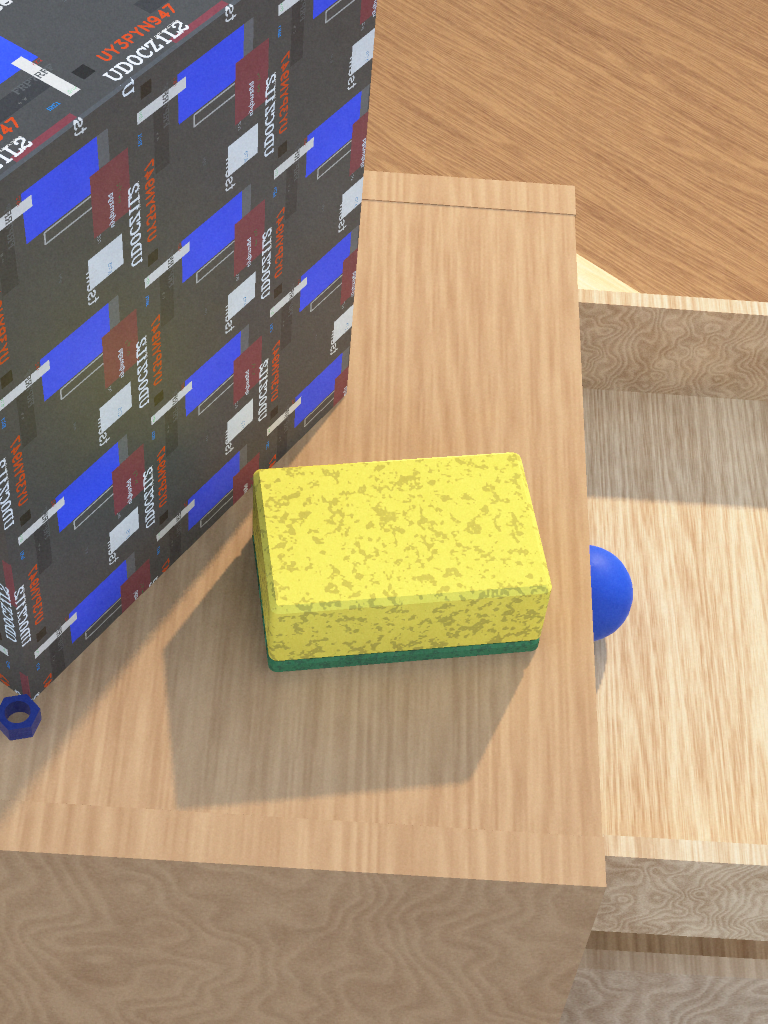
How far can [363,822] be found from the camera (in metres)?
0.602

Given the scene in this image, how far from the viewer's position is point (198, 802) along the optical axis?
23.73 inches

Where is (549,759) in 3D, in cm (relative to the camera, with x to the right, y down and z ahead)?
(5.5, 8.3, 62.2)

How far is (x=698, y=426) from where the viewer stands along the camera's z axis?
834mm

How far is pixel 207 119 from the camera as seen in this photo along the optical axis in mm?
524

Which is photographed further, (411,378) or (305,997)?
(411,378)

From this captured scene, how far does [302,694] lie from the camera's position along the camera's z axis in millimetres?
631

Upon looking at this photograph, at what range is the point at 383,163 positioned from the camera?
2.906 meters

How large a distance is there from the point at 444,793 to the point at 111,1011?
0.166 metres

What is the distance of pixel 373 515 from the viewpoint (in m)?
0.633

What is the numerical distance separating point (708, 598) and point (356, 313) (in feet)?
0.619

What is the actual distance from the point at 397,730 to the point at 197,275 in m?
0.168

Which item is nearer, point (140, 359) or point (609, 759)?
point (140, 359)

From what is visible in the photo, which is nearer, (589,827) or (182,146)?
(182,146)

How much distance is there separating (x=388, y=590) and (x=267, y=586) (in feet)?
0.131

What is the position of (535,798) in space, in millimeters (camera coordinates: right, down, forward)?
(50, 94, 612)

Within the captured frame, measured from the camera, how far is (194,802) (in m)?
0.603

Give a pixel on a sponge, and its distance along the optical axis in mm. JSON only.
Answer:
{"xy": [397, 561], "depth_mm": 621}
